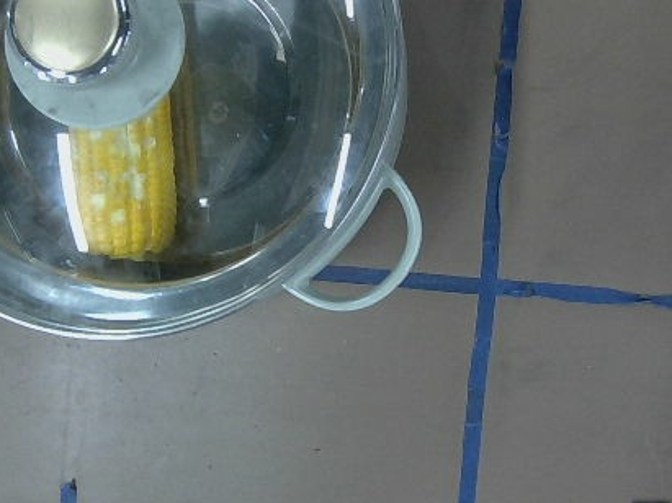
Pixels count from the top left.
Would you say pixel (58, 198) sits under 900 millimetres away from the camera?
1. Yes
2. No
1.
Please tell me the depth of pixel (62, 374) as seen from the camera.
1. 183 millimetres
2. 114 millimetres
3. 474 millimetres
4. 295 millimetres
3.
Camera-to-pixel (514, 381) range?
1. 307 millimetres
2. 457 millimetres
3. 206 millimetres
4. 139 millimetres
2.
Can you tell how far pixel (201, 209) is from the camera?
1. 1537 millimetres
2. 413 millimetres
3. 797 millimetres
2.
Does pixel (560, 350) lie beyond 900 millimetres of the camera?
1. Yes
2. No
2.
I need the actual distance from pixel (58, 198) to pixel (510, 221), not the on-screen one.
1. 253 millimetres
2. 151 millimetres
3. 54 millimetres
4. 90 millimetres
1.
how far is it pixel (201, 209) to pixel (62, 374)
1. 450 millimetres
2. 218 millimetres
3. 313 millimetres
4. 152 millimetres
4.
Please tell me the depth of pixel (471, 165) as seen from the camera.
1. 738 millimetres
2. 452 millimetres
3. 276 millimetres
4. 1205 millimetres
2.
